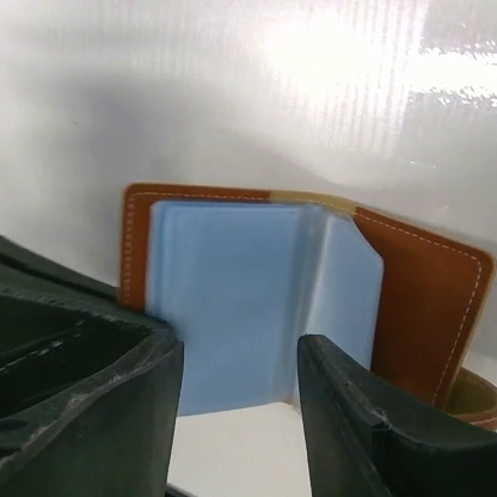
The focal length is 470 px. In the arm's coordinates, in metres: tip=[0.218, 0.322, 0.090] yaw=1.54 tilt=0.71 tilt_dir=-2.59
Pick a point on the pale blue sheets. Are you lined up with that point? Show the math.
Pale blue sheets: at (239, 300)
Where the gripper would land if it went straight down: (288, 300)
Offset right in the picture ≈ -0.016 m
Offset up in the picture ≈ 0.002 m
Picture right, in the arm's axes = (cos(yaw), sin(yaw)) = (cos(1.54), sin(1.54)) = (0.031, 1.000)
Picture up, in the arm's axes = (-sin(yaw), cos(yaw)) = (-1.000, 0.031)
Move = offset right × picture right + offset up × picture up = -0.016 × (0.031, 1.000) + 0.002 × (-1.000, 0.031) = (-0.002, -0.016) m
New position = tip + move = (0.218, 0.322) + (-0.002, -0.016) = (0.216, 0.306) m
Distance to move = √((-0.002)² + (-0.016)²) = 0.016 m
Lined up (within 0.02 m)? 0.016 < 0.02, so yes
